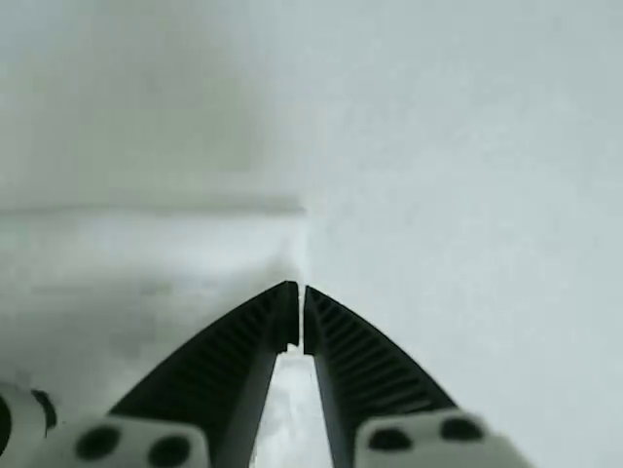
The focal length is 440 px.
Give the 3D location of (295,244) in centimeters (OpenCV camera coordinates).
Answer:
(-0.5, 0.7, 18.3)

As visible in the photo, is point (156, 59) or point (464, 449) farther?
point (156, 59)

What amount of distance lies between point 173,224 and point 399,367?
11.4cm

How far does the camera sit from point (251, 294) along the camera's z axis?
0.600ft

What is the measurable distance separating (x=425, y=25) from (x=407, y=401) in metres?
0.156

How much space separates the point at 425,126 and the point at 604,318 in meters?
0.120

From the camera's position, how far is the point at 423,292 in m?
0.191

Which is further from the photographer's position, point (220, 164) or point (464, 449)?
point (220, 164)

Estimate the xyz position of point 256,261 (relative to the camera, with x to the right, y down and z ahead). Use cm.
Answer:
(-2.1, 1.4, 18.2)

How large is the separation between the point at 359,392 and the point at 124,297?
0.120 meters

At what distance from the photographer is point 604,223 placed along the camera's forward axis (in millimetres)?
198

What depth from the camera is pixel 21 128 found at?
0.172 meters

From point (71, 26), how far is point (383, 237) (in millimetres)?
149

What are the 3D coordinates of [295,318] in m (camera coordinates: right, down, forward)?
(-0.003, 0.027, 0.130)

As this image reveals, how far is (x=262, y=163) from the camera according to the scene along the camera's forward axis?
18.0cm

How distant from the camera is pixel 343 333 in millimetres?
112

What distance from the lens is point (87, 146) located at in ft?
0.568

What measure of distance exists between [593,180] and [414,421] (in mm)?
169

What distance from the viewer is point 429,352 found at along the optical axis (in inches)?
7.57

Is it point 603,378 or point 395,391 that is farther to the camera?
point 603,378

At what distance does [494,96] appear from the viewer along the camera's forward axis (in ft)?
0.621
